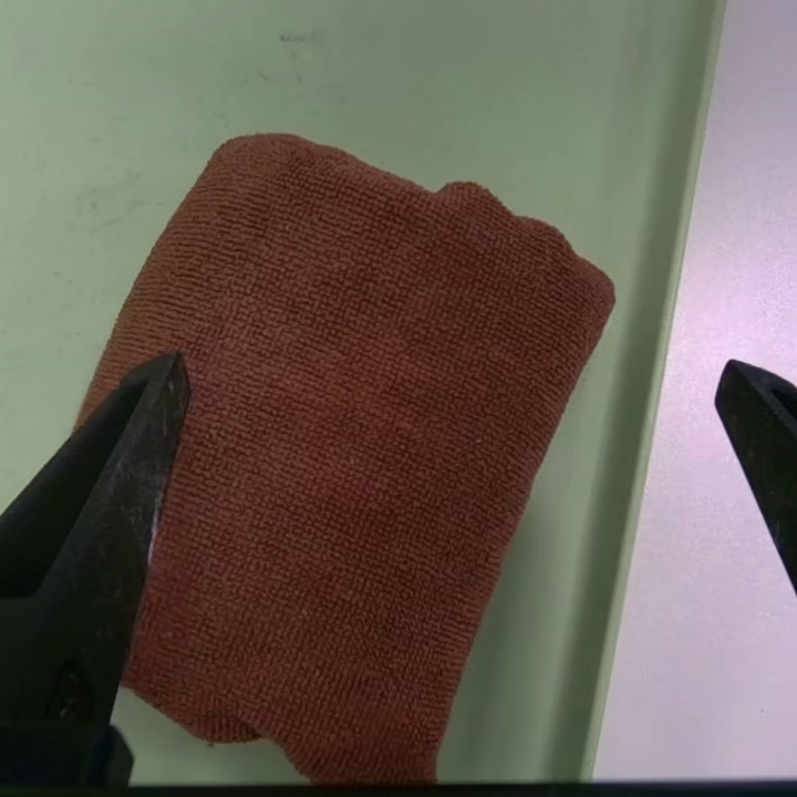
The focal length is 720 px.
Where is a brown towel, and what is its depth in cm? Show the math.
Location: (381, 311)
Edge pixels: (203, 739), (412, 183)
Apparent span = sqrt((412 - 203)^2 + (739 - 183)^2) = 594 px
Actual span: about 10.9 cm
Distance from the camera = focal length * actual span / apparent span = 720 * 10.9 / 594 = 13.2 cm
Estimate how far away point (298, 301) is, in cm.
13.5
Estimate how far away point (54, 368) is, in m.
0.18
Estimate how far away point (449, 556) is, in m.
0.13
